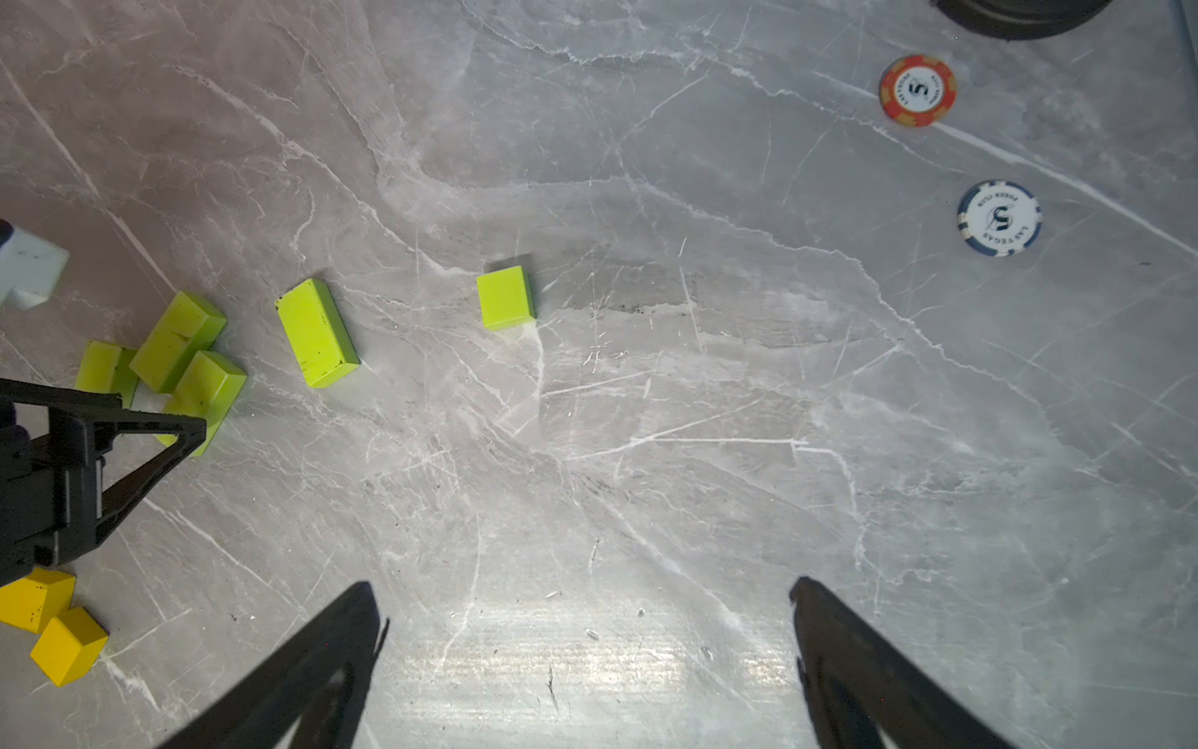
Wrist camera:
The green cube is approximately 3.1 cm in width.
The distance from the camera to the red poker chip at [918, 88] is 24.9 cm.
In camera coordinates, the green cube has a depth of 25.5 cm.
Relative to the camera, the blue poker chip at [999, 216] sits at a depth of 23.6 cm.
